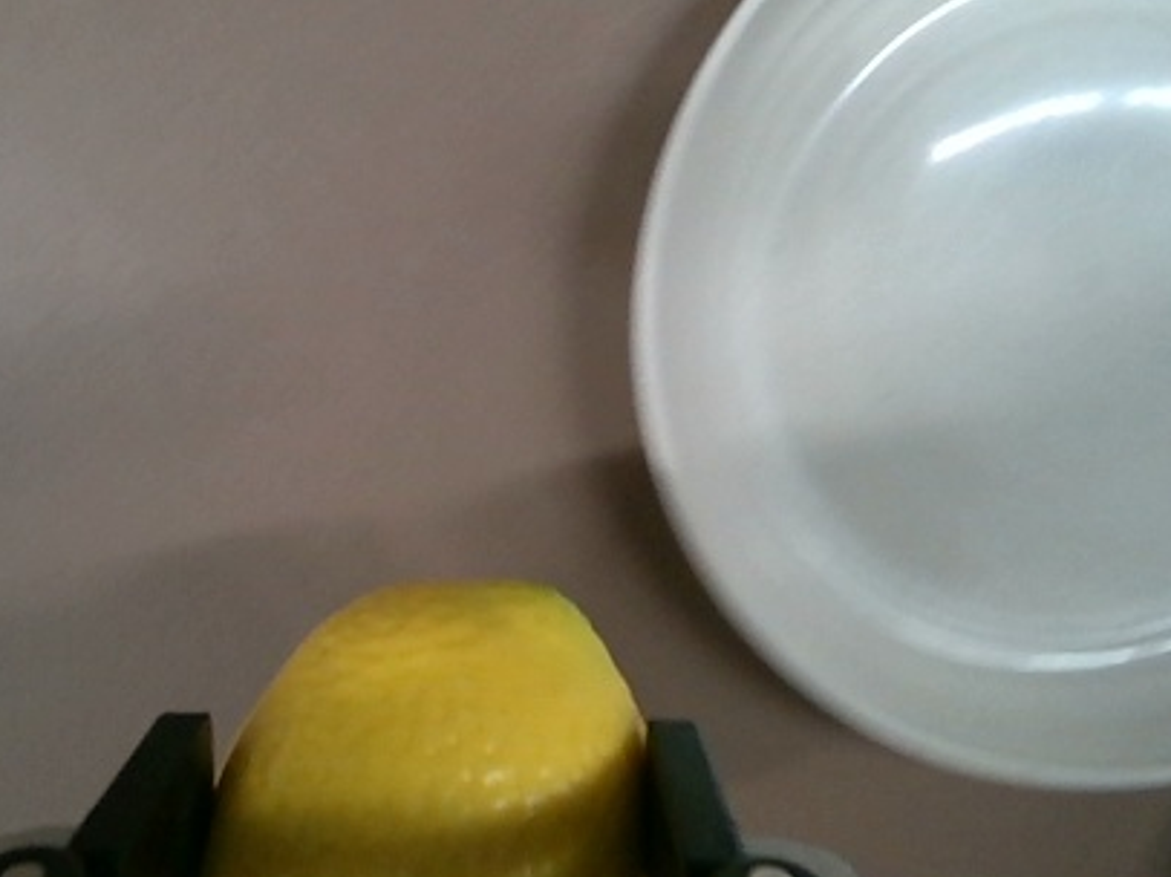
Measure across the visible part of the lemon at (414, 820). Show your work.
Real size: about 5.5 cm
Edges: (214, 820), (638, 820)
Size in the image = 638 - 214 = 424 px
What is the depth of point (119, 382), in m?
0.243
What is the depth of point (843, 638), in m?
0.235
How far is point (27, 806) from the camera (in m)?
0.259
